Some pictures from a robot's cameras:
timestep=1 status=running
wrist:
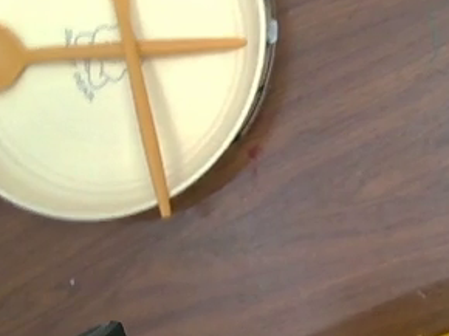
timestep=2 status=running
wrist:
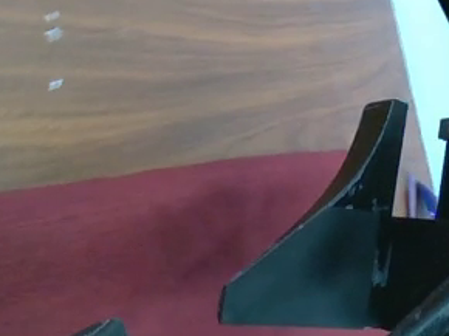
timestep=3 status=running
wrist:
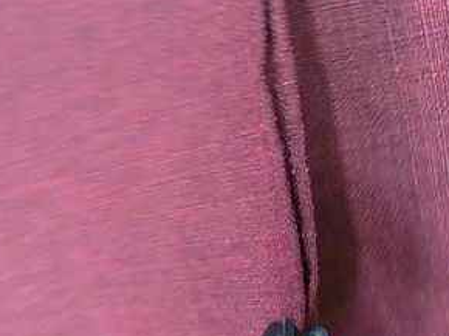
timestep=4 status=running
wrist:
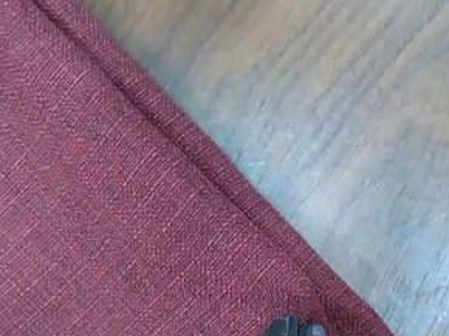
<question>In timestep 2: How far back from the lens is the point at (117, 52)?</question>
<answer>272 mm</answer>
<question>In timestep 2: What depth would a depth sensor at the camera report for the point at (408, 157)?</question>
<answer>575 mm</answer>
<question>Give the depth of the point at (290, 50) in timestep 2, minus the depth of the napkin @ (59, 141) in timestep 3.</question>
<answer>217 mm</answer>
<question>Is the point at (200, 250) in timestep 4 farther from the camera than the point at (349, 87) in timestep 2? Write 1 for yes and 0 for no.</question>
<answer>0</answer>
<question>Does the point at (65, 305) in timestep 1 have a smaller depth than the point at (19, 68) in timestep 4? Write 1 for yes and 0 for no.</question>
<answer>0</answer>
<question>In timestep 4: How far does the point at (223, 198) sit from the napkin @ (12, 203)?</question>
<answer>57 mm</answer>
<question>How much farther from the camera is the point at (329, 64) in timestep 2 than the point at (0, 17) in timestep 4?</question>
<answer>273 mm</answer>
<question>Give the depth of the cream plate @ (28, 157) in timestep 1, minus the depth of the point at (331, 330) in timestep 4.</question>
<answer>232 mm</answer>
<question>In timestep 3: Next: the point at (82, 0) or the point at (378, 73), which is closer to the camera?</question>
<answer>The point at (378, 73)</answer>
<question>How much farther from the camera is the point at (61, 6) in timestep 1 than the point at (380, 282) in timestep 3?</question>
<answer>232 mm</answer>
